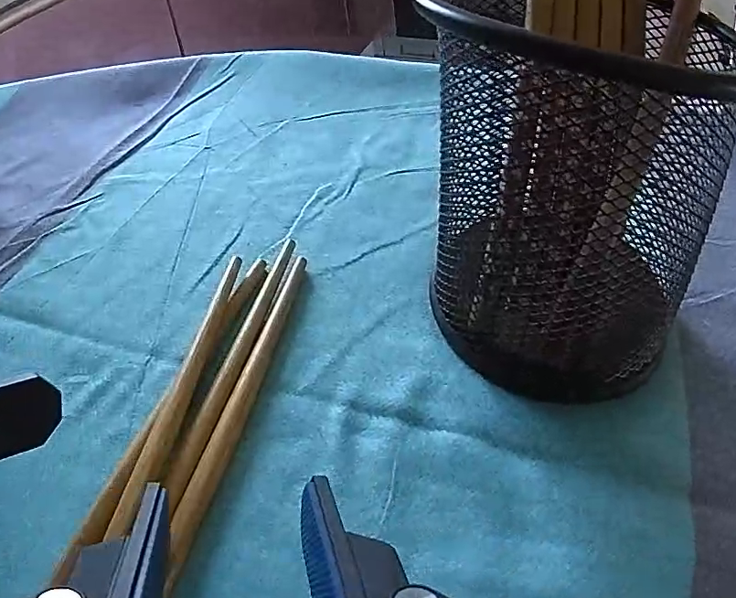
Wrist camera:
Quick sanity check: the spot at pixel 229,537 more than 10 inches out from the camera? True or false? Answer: false
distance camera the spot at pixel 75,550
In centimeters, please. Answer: ~11.4 centimeters
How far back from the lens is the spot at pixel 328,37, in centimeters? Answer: ~184.0 centimeters
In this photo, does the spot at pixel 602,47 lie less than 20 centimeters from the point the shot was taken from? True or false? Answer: true
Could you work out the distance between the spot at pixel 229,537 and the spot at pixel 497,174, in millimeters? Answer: ~106 millimeters
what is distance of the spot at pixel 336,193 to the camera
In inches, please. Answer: ~9.0 inches
